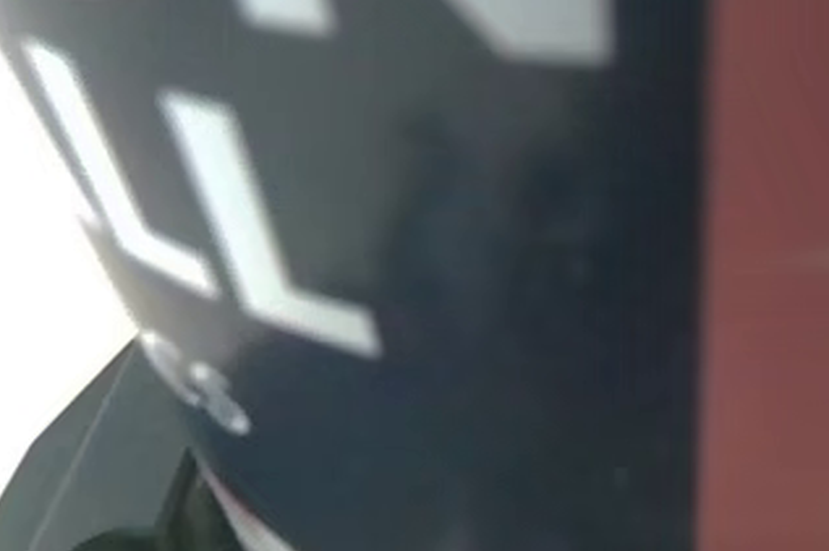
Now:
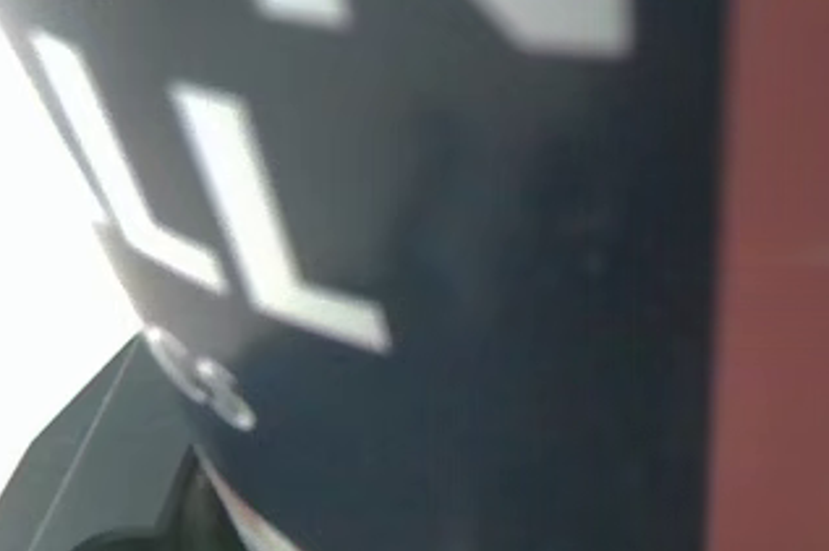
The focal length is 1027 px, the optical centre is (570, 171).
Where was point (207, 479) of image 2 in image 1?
on the gripper
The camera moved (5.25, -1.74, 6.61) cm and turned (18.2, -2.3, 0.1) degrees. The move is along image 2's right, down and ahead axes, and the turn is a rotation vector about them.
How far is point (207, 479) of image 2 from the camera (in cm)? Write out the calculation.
Same point in image 1: it moves with the camera, so can't triangulate
Depth by eye ≈ 6.1 cm
